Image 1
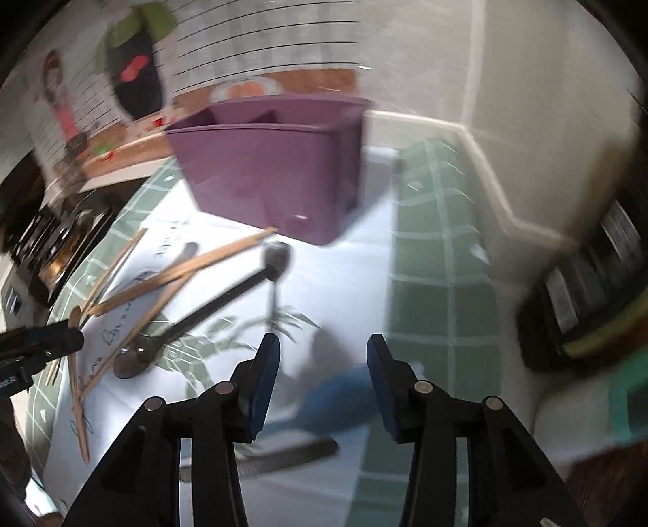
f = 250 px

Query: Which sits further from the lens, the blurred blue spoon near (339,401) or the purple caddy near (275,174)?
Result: The purple caddy
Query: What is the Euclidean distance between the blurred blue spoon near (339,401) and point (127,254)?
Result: ~28.0 centimetres
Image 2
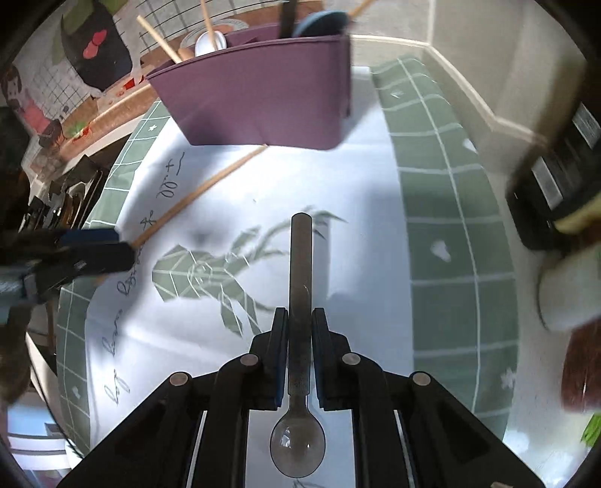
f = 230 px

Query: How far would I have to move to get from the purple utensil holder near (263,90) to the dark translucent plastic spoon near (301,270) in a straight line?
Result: ~13.8 centimetres
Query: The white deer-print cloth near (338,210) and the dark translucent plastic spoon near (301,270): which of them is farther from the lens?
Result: The white deer-print cloth
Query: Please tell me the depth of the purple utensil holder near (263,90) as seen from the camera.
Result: ~14.3 centimetres
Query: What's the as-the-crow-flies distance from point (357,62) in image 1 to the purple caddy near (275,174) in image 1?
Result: ~21.3 centimetres
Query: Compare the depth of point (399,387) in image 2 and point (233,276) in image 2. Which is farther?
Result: Point (233,276) in image 2
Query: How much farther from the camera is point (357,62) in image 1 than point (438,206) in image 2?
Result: 7.2 centimetres
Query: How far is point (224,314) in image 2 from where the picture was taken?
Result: ~15.1 centimetres
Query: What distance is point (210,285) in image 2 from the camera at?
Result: ~16.1 centimetres
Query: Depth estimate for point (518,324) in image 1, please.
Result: ~15.4 centimetres
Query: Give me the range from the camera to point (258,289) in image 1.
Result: ~19.3 centimetres
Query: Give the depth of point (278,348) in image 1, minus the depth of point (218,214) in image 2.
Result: -7.1 centimetres
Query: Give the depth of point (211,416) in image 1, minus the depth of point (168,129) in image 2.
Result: -19.5 centimetres
